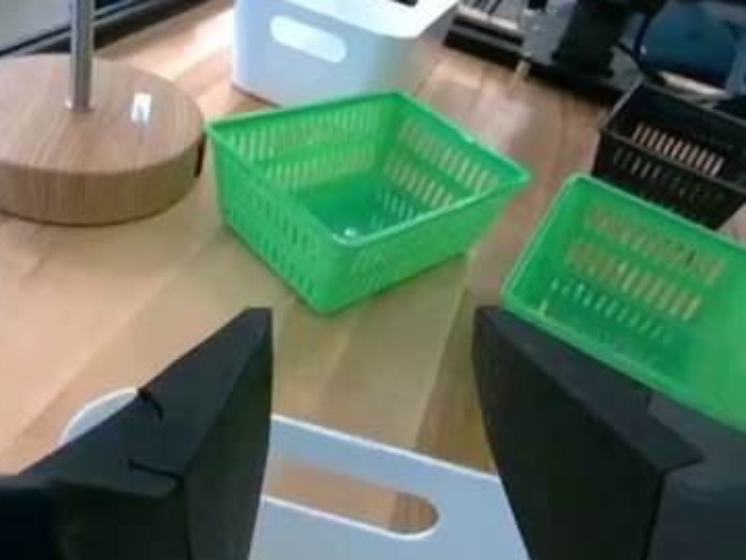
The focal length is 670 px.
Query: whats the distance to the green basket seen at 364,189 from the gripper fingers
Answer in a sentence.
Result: The gap from the gripper tips to the green basket seen at 364,189 is around 0.333 metres.
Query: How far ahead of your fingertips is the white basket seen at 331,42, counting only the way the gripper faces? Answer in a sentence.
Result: In the gripper's forward direction, the gap from the tips to the white basket seen at 331,42 measures 0.386 metres.
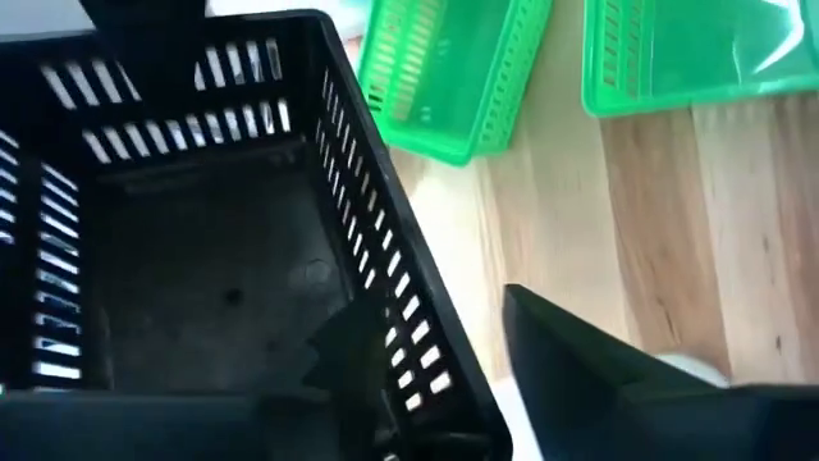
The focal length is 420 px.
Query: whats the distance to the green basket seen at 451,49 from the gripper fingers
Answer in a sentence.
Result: The gap from the gripper tips to the green basket seen at 451,49 is around 0.253 metres.
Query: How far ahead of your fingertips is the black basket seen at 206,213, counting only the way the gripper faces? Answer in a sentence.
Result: In the gripper's forward direction, the gap from the tips to the black basket seen at 206,213 measures 0.056 metres.
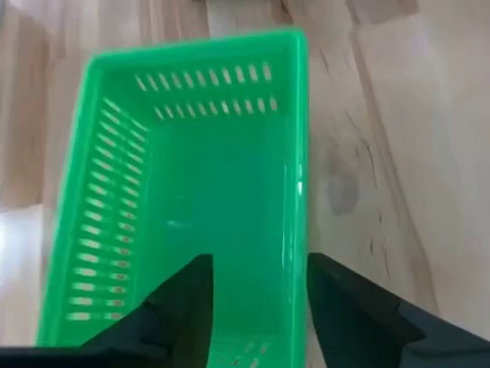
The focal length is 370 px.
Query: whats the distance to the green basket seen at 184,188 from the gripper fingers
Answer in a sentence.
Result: The gap from the gripper tips to the green basket is around 0.132 metres.
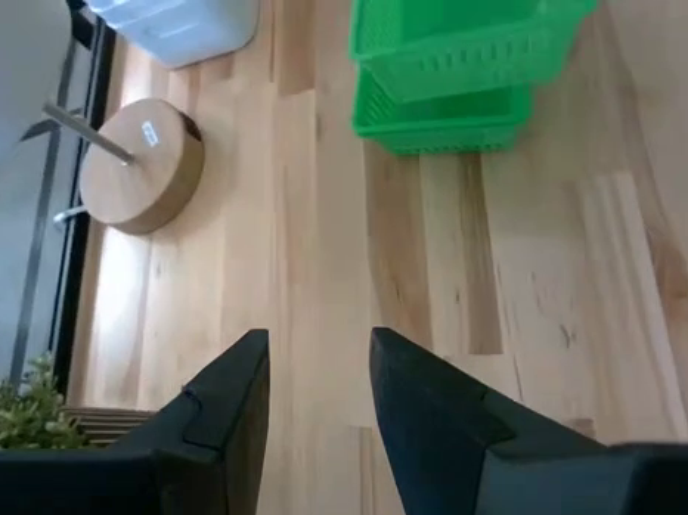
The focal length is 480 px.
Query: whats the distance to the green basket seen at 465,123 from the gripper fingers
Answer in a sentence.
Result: The gap from the gripper tips to the green basket seen at 465,123 is around 0.255 metres.
